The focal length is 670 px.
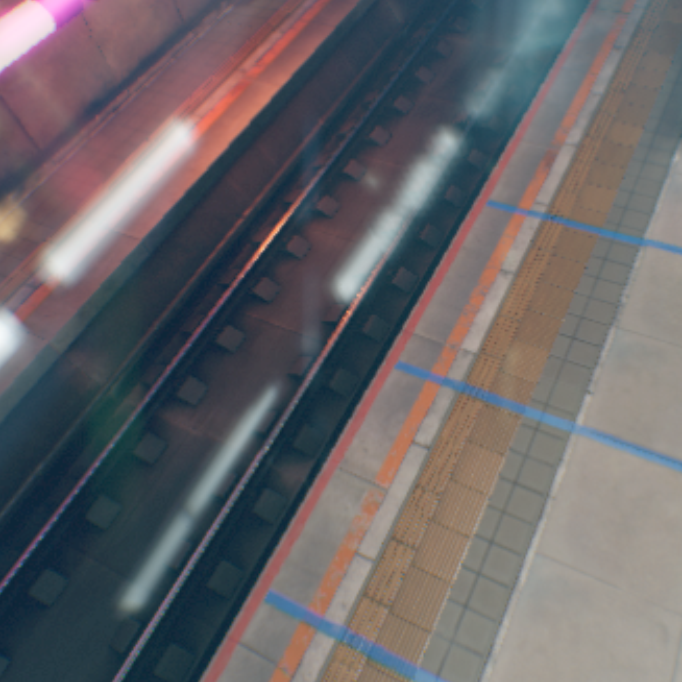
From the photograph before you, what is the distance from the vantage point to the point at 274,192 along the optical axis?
1252 centimetres

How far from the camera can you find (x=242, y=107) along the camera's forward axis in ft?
39.8

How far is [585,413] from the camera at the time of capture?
7.55m

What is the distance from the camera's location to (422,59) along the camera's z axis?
13771 mm

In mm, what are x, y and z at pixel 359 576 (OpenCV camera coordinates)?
(248, 2429, 7180)

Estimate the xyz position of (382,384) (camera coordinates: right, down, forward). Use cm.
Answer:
(57, 52, 838)

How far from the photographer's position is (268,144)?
40.7 feet

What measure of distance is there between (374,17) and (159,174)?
6.19m

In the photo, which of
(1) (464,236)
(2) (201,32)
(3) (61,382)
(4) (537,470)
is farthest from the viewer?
(2) (201,32)

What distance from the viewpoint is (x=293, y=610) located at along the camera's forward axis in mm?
7172

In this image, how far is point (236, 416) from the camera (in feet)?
32.9

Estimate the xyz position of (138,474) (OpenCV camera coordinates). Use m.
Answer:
(-2.72, 1.81, 9.85)

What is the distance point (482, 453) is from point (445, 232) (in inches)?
187

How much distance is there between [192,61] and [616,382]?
33.6ft

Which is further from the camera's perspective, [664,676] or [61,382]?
[61,382]

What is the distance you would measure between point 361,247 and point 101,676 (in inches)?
273

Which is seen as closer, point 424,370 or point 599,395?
point 599,395

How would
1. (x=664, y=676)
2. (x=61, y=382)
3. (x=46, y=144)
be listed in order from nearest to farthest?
(x=664, y=676), (x=61, y=382), (x=46, y=144)

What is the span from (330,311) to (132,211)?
11.7ft

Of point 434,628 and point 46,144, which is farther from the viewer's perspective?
point 46,144

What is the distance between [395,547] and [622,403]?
3.07 metres

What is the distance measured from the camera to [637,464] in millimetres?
7113

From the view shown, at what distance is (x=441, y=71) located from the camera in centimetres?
1365
